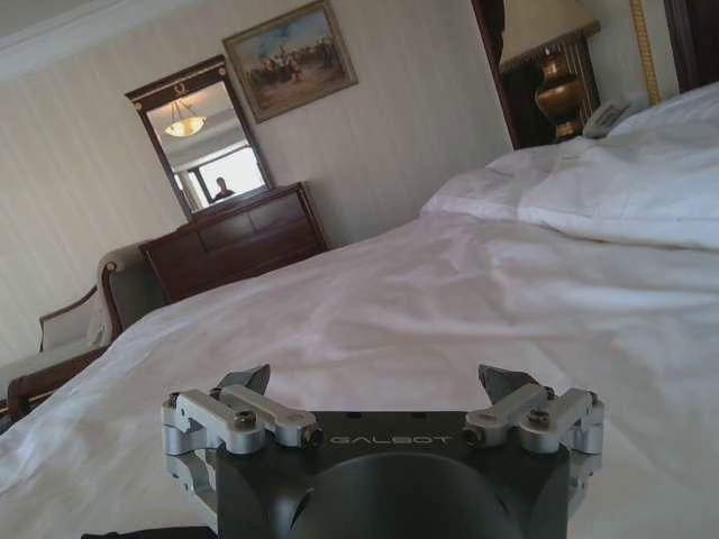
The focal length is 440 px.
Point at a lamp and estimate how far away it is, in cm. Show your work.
Position in the image: (183, 128)
Edge pixels: (172, 117), (203, 125)
Span in the image = √((203 − 172)² + (125 − 117)²) = 32 px
Physical span ≈ 22.7 cm
Distance from the camera = focal length × physical span ÷ span in the image = 440 × 22.7 ÷ 32 = 312.1 cm
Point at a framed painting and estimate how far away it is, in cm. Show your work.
Position in the image: (290, 61)
Edge pixels: (241, 81), (343, 39)
Span in the image = √((343 − 241)² + (81 − 39)²) = 110 px
Physical span ≈ 77.8 cm
Distance from the camera = focal length × physical span ÷ span in the image = 440 × 77.8 ÷ 110 = 311.2 cm
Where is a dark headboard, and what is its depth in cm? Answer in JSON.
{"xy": [692, 19], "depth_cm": 142.7}
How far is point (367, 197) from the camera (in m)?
3.331
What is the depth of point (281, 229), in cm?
288.7
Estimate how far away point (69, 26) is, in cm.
298.9
